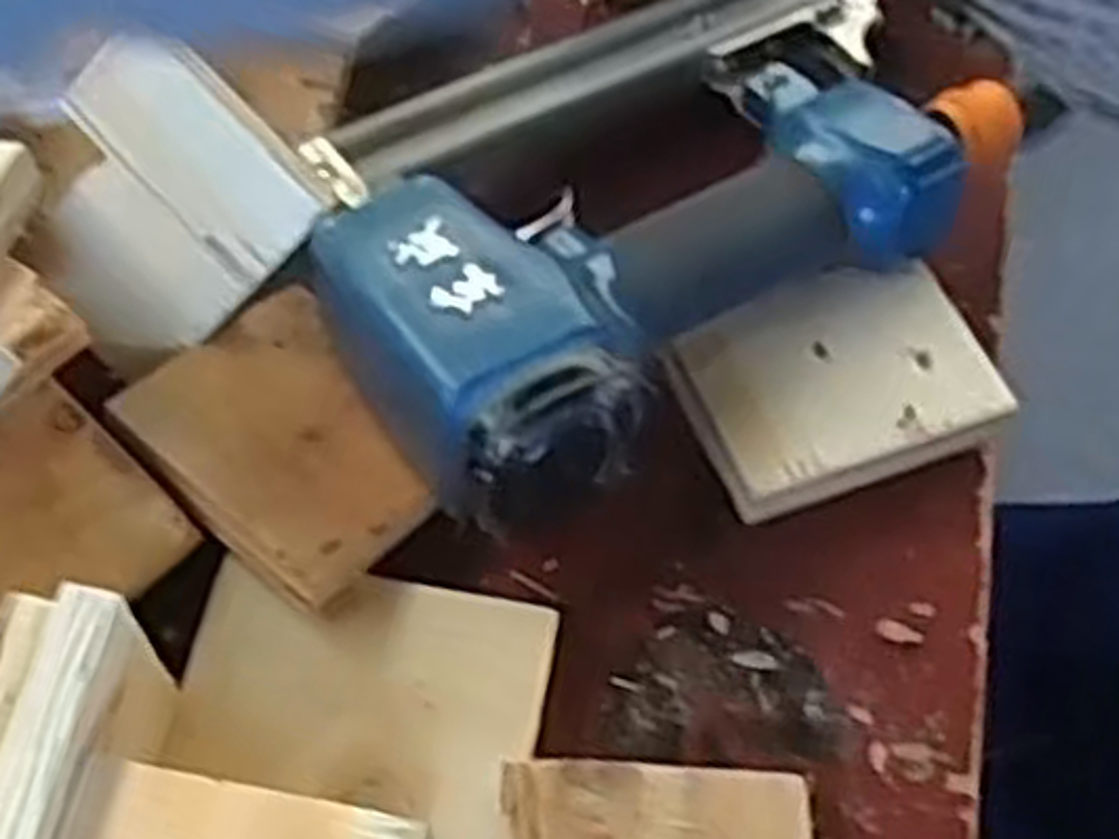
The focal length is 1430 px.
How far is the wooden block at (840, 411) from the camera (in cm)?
46.1
